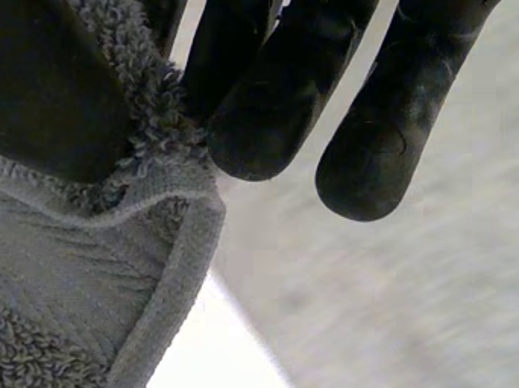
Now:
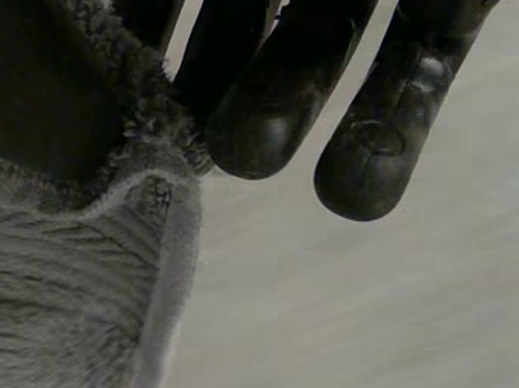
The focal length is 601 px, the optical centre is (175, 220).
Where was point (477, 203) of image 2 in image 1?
out of view
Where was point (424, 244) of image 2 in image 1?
out of view
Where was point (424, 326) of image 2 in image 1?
out of view
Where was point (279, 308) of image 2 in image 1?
[478, 202]
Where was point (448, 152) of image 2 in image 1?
out of view
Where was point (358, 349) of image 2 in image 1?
out of view
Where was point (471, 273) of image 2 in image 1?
out of view
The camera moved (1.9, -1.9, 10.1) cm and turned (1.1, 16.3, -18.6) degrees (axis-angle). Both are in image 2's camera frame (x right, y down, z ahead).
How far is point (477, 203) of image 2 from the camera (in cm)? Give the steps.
Match in image 1: out of view, so can't triangulate
Depth by eye ≈ 51.3 cm
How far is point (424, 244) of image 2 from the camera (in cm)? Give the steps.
Match in image 1: out of view, so can't triangulate
Depth by eye ≈ 52.2 cm
